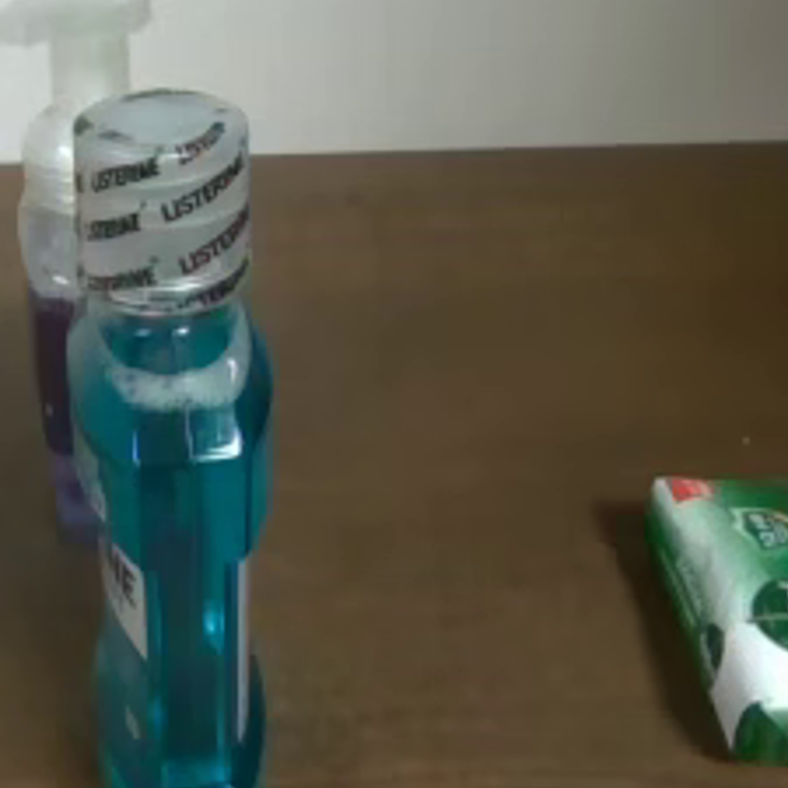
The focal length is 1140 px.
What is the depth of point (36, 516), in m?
0.37
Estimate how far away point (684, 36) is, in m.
0.64
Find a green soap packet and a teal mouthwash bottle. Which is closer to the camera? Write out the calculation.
Green soap packet: pixel (779, 618), depth ≈ 29.1 cm
Teal mouthwash bottle: pixel (159, 562), depth ≈ 21.6 cm
Depths: 21.6 < 29.1
Closer: teal mouthwash bottle
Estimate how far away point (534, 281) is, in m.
0.51
